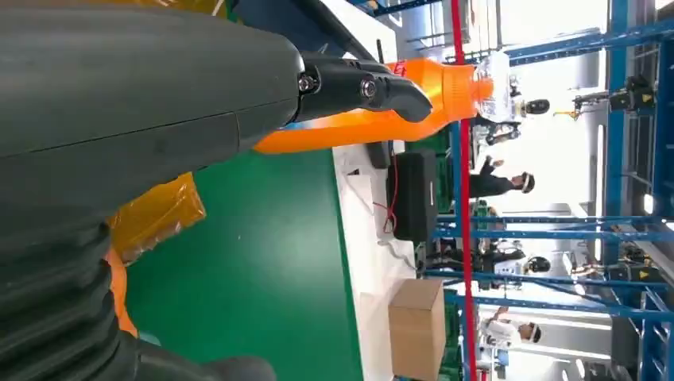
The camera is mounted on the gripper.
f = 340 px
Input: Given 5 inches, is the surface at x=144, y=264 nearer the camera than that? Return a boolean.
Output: False
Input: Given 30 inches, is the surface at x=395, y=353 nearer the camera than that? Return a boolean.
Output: False
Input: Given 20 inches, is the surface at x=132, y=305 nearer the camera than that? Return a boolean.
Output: True
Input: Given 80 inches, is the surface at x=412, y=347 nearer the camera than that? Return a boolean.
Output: True
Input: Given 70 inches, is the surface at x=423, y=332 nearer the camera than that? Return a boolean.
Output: True
